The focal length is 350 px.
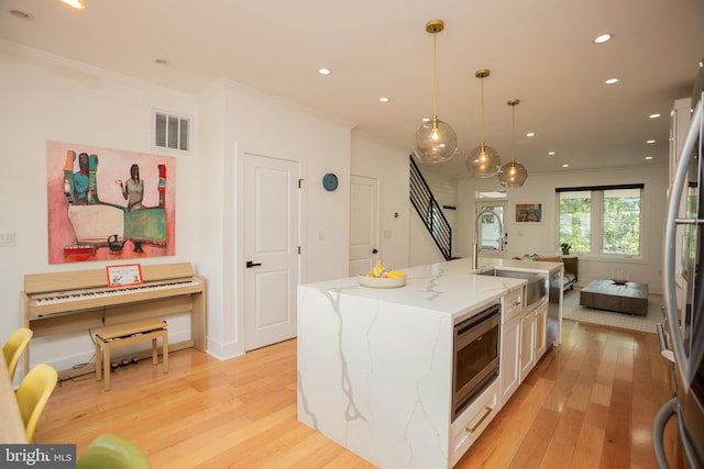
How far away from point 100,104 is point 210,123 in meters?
0.95

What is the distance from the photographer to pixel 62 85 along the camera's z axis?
302cm

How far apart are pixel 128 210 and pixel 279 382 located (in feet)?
7.31

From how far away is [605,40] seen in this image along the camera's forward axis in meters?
2.57

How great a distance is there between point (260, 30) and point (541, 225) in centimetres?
833

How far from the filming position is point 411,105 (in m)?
4.12

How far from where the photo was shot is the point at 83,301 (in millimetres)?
2828

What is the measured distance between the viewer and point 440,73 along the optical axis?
3197mm

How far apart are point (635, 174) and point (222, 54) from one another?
873cm

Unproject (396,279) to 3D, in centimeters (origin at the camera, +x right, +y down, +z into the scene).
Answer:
(29, 30, 229)

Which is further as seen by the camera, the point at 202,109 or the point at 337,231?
the point at 337,231

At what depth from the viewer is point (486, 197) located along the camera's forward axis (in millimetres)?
9664

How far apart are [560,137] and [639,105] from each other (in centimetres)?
146

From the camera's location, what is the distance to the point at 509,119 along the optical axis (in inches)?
179

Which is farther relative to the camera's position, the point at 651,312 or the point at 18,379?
the point at 651,312

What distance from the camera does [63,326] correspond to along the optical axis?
3010 millimetres

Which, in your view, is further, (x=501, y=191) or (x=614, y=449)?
(x=501, y=191)

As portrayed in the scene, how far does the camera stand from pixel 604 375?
319 cm

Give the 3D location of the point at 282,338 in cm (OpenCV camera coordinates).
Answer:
(-81, 121, 404)

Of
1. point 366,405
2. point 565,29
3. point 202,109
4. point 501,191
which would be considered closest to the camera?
point 366,405

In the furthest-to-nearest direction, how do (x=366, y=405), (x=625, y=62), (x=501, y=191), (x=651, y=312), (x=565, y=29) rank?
1. (x=501, y=191)
2. (x=651, y=312)
3. (x=625, y=62)
4. (x=565, y=29)
5. (x=366, y=405)

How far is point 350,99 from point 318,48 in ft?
3.71

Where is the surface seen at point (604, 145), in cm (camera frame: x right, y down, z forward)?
(425, -150, 587)
